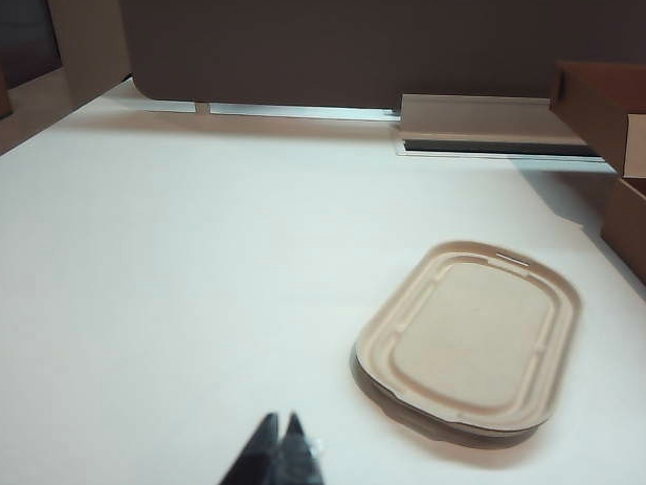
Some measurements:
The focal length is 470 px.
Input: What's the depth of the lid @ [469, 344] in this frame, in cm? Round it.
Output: About 32 cm
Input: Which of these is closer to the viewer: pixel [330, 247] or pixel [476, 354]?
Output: Pixel [476, 354]
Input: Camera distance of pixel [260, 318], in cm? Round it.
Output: About 35 cm
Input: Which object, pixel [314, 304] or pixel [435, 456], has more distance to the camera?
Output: Pixel [314, 304]
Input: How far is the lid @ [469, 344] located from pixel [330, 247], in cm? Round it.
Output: About 16 cm
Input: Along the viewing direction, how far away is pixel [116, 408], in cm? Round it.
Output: About 28 cm
